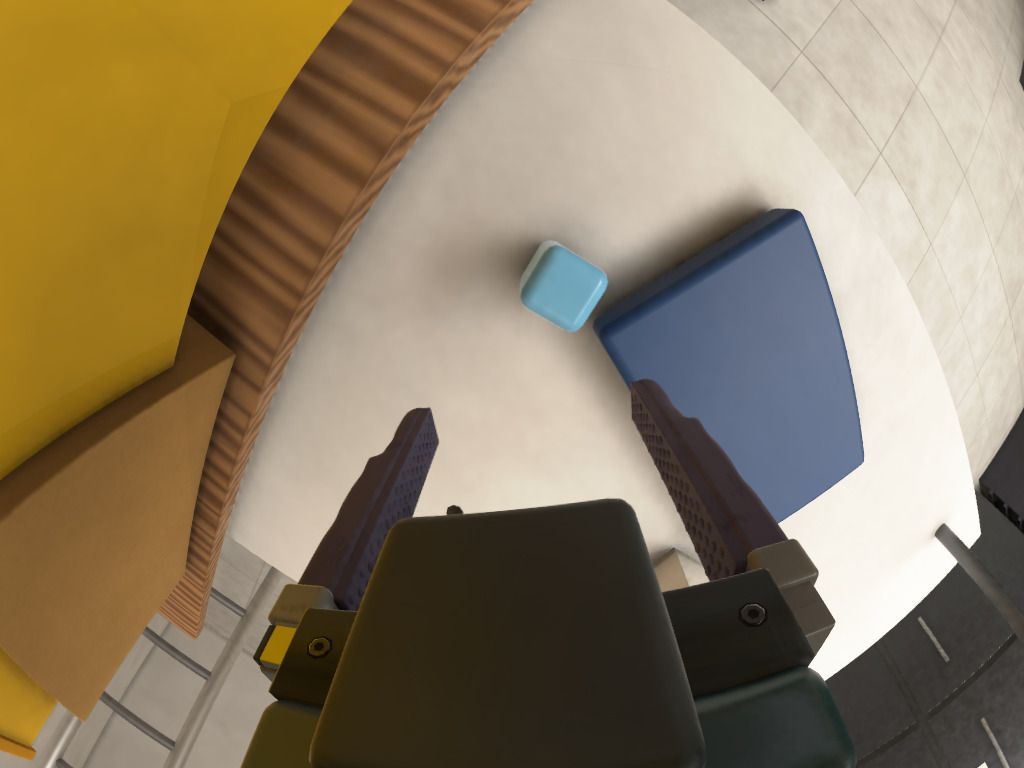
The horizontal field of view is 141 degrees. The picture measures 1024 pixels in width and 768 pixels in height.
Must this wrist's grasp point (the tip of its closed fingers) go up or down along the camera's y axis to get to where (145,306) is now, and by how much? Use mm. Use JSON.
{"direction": "up", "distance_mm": 56}

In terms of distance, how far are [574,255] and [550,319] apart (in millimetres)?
47

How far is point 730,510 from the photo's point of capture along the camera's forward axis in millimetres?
82

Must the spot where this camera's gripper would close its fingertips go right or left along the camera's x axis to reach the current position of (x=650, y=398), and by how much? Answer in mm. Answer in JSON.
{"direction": "right", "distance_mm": 42}

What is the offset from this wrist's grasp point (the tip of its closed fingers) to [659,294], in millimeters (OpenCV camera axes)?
(109, -83, 144)

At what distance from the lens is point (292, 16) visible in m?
0.123

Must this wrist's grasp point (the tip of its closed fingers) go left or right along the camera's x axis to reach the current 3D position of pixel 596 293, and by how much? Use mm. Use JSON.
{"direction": "right", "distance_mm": 48}

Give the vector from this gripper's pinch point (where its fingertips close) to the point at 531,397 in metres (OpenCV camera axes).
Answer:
(0.010, 0.001, 0.229)

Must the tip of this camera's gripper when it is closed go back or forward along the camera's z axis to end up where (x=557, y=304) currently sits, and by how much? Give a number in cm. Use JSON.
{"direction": "forward", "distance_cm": 10.5}

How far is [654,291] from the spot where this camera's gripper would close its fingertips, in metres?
0.206

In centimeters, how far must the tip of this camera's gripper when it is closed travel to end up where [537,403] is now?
23.2

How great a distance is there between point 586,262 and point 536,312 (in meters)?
0.048

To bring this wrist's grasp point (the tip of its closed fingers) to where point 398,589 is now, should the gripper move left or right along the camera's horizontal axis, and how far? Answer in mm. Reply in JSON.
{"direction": "left", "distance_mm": 20}

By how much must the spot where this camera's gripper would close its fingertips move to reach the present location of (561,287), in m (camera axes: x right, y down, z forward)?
(0.024, -0.075, 0.100)

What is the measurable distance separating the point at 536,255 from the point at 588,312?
70 millimetres

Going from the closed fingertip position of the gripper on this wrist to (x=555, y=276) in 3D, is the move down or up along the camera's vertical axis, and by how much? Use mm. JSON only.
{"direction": "up", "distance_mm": 82}

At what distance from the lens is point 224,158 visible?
0.529ft

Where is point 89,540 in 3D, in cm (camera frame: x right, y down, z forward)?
(-28.5, 10.6, 16.1)

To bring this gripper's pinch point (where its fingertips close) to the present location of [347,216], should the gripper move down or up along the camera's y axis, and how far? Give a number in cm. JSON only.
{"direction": "up", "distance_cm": 13.2}

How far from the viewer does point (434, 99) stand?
24.3cm
